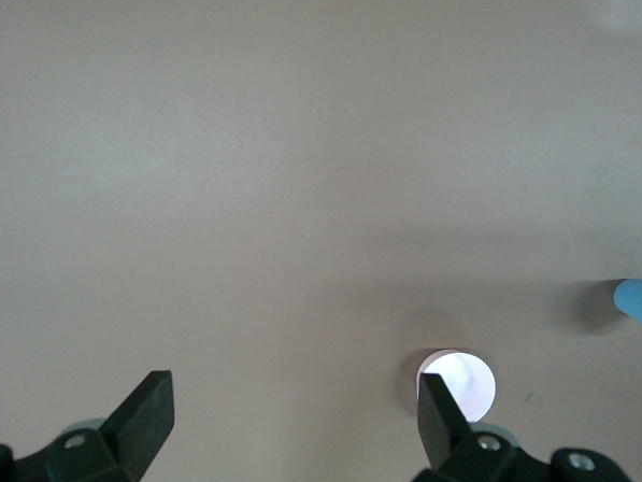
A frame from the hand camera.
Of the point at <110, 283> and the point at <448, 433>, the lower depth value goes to the point at <448, 433>.
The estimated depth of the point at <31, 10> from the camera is 580 millimeters.
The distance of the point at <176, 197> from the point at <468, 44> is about 484 millimeters.
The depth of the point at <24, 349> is 633 millimeters.
